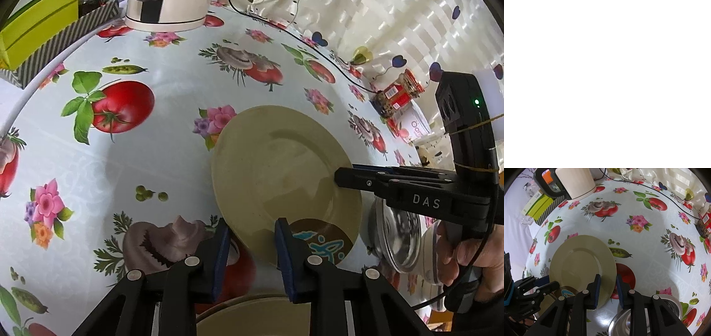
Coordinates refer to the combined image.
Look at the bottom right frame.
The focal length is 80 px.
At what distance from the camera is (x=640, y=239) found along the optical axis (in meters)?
0.150

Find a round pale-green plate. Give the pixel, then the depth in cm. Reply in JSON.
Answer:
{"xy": [581, 266], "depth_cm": 14.2}

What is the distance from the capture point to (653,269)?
12.9cm

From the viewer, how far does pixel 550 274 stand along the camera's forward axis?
5.63 inches

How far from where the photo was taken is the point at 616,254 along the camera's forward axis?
152 millimetres

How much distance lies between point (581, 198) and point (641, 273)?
1.043 feet

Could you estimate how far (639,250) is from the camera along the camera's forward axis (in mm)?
144

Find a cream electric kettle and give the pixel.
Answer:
(576, 182)

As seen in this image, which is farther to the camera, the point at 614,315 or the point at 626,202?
the point at 626,202

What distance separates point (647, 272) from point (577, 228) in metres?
0.195

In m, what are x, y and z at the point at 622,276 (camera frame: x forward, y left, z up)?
(0.139, -0.027, -0.037)

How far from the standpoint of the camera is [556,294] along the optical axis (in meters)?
0.128

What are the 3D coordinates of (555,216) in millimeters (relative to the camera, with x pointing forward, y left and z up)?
(250, 218, 166)

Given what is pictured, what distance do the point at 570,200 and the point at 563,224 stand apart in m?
0.125

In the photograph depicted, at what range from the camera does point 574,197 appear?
0.222 m

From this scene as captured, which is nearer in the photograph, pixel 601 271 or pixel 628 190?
pixel 601 271

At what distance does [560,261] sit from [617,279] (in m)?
0.125

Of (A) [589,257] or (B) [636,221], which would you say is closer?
(A) [589,257]

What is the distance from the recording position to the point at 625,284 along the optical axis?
0.091 m
